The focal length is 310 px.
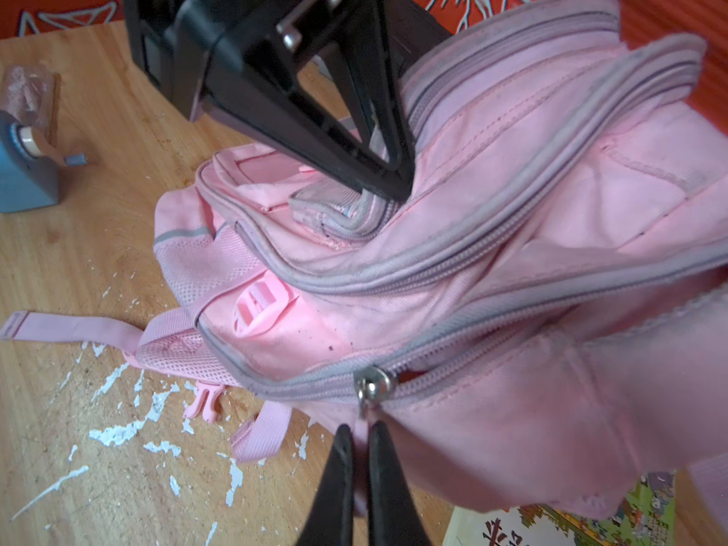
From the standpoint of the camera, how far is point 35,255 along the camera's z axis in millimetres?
312

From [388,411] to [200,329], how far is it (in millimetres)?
132

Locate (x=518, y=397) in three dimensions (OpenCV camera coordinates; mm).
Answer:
(46, 35, 93)

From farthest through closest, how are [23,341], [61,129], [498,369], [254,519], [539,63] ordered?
[61,129] → [23,341] → [254,519] → [539,63] → [498,369]

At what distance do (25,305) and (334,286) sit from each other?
0.35 m

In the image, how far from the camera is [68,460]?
0.826ft

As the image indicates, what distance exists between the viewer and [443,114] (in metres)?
0.12

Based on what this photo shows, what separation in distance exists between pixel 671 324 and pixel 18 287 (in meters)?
0.48

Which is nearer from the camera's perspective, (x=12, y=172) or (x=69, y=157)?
(x=12, y=172)

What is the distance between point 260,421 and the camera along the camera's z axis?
10.69 inches

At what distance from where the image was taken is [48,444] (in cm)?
25.4

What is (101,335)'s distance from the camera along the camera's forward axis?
0.29 meters

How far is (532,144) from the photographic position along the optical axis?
106mm

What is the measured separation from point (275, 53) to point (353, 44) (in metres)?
0.04

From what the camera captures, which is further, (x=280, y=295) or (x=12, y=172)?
(x=12, y=172)

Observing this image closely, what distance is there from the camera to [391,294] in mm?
118

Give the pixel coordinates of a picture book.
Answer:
(573, 520)

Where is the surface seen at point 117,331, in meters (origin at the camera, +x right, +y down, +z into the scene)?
(-0.239, 0.052, 0.296)
